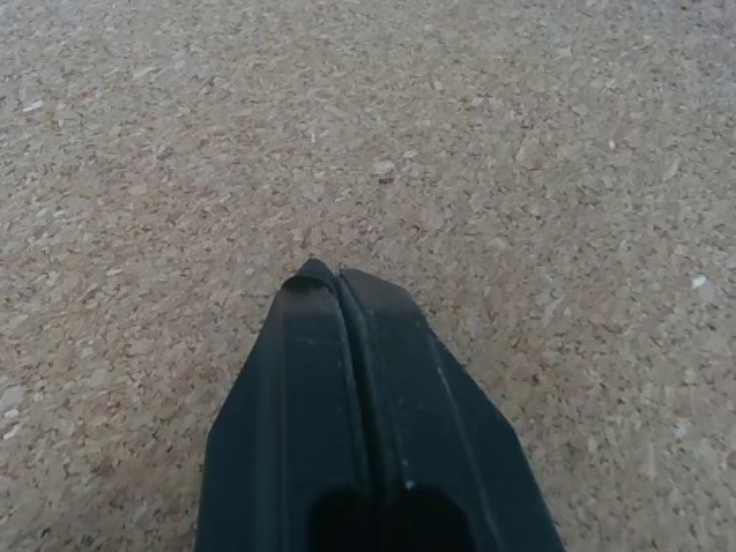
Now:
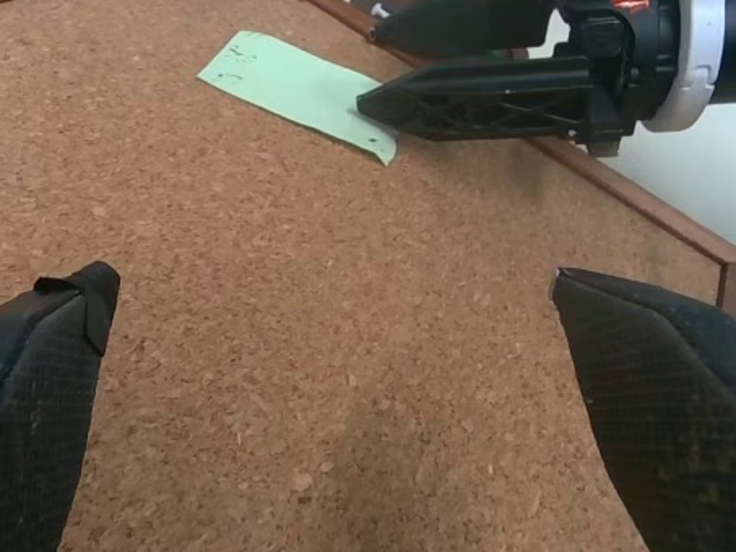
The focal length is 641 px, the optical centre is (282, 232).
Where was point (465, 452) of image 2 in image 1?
[577, 132]
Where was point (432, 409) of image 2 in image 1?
[538, 101]
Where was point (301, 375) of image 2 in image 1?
[379, 87]
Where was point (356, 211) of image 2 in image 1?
out of view
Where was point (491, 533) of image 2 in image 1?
[614, 197]
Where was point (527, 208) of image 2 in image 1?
out of view
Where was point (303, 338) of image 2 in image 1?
[380, 58]
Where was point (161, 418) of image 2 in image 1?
[233, 131]
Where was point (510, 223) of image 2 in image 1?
out of view
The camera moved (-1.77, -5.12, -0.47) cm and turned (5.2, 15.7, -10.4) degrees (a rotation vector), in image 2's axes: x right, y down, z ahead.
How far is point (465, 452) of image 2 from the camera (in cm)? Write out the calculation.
Match in image 1: (577, 132)
Lens distortion: small
Without the rotation = (577, 132) rotated by (-5.2, -15.7, 10.4) degrees = (390, 232)
Parallax in y = 232 - 452 = -220 px
Pixels from centre = 232 - 232 = 0 px
Depth = (focal length * move down - pixels from centre * move ahead) / parallax = (641 * (-5.12) - 0 * (-0.47)) / (-220) = (-3281.92 - 0) / (-220) = -3281.92 / (-220) = 14.9 cm
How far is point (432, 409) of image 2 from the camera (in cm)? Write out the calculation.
Match in image 1: (538, 101)
Lens distortion: small
Without the rotation = (538, 101) rotated by (-5.2, -15.7, 10.4) degrees = (362, 197)
Parallax in y = 197 - 409 = -212 px
Pixels from centre = 197 - 232 = -35 px
Depth = (focal length * move down - pixels from centre * move ahead) / parallax = (641 * (-5.12) - (-35) * (-0.47)) / (-212) = (-3281.92 - 16.45) / (-212) = -3298.37 / (-212) = 15.6 cm
